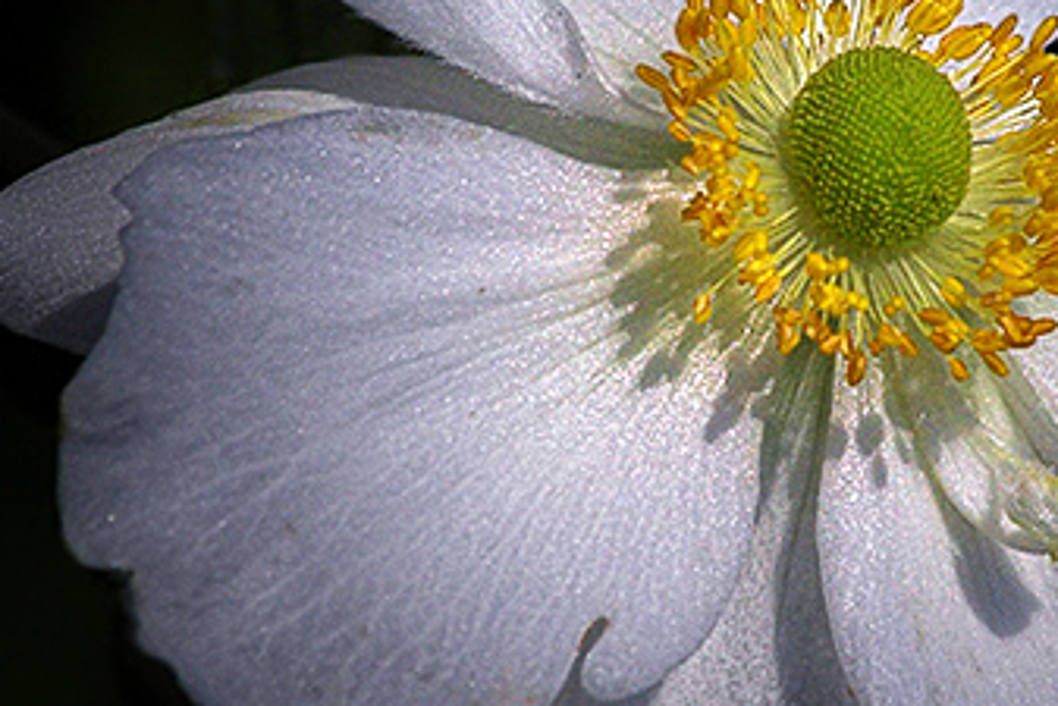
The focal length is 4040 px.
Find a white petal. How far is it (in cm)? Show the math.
Position in the image: (403, 434)
Endpoints: (127, 246), (698, 641)
Apparent span = √((698 − 127)² + (641 − 246)²) = 694 px
True span ≈ 2.5 cm
Distance = focal length × true span ÷ apparent span = 4040 × 2.5 ÷ 694 = 14.6 cm
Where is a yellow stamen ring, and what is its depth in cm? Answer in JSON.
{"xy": [880, 152], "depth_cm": 15.9}
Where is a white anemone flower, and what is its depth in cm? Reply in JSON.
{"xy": [814, 312], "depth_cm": 15.8}
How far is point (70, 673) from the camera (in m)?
0.201
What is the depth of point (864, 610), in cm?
15.3
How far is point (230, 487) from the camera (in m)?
0.144
